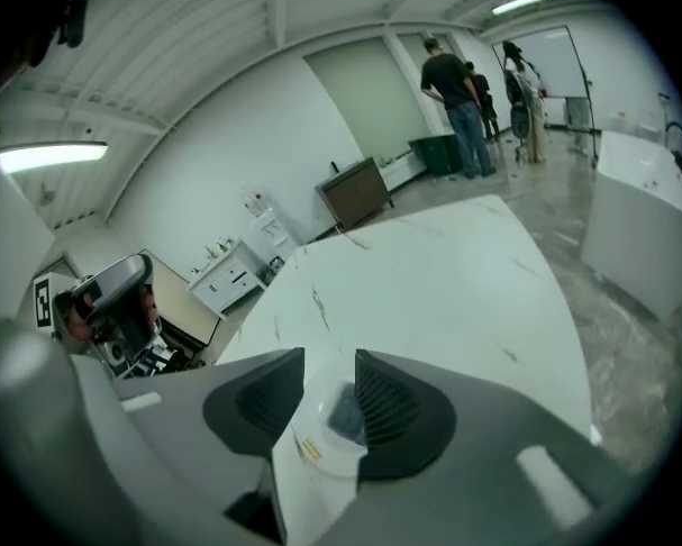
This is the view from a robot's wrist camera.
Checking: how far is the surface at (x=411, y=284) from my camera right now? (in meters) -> 0.31
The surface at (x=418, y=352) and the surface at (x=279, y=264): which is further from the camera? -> surface at (x=279, y=264)
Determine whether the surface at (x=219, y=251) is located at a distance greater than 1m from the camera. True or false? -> true
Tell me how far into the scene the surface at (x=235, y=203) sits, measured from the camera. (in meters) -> 2.22
